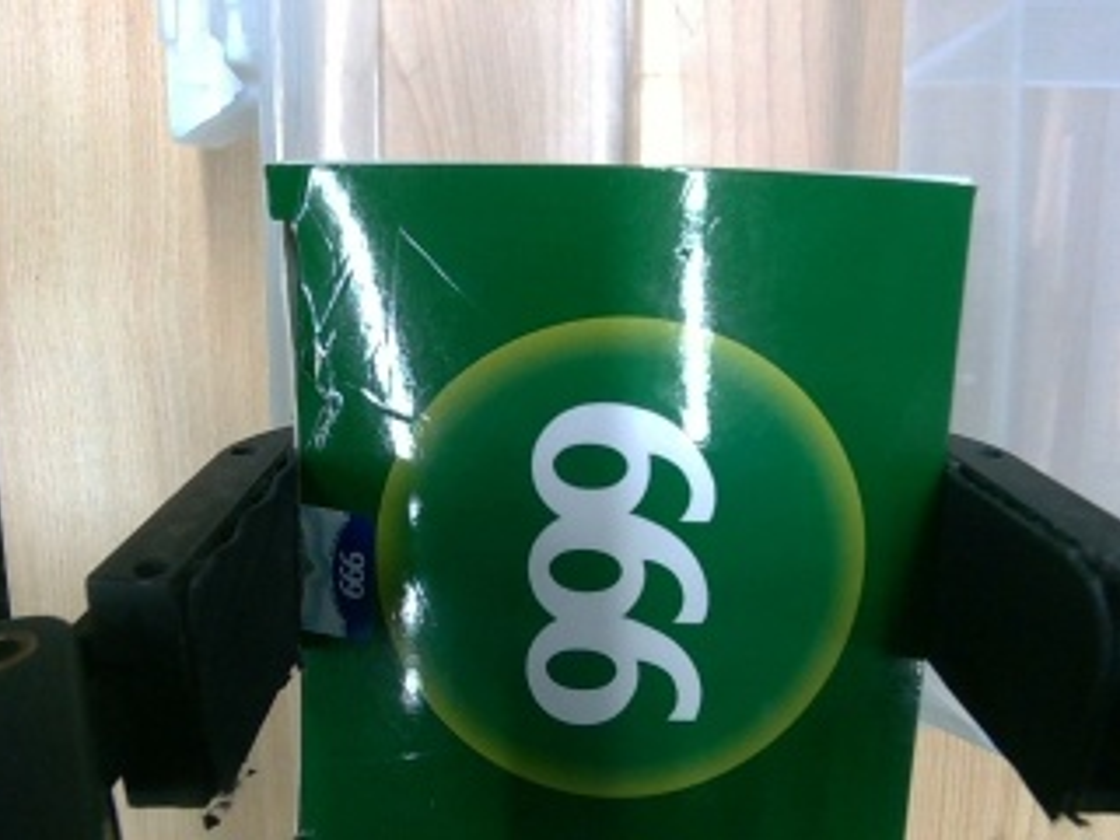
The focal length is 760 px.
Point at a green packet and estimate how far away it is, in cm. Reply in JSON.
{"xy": [624, 355], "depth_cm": 7.9}
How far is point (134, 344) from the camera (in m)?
0.24
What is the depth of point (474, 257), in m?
0.08
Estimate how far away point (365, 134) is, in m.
0.23
